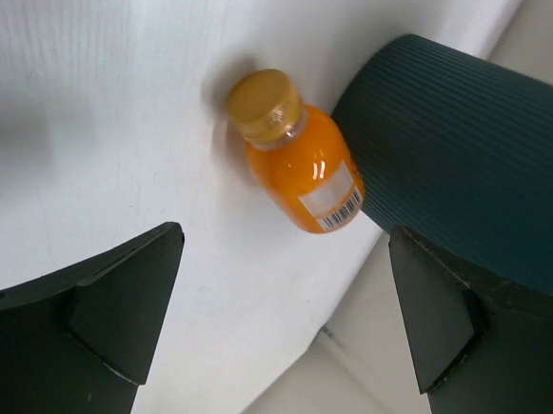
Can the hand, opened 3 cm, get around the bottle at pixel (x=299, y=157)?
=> no
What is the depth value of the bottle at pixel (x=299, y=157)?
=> about 215 mm
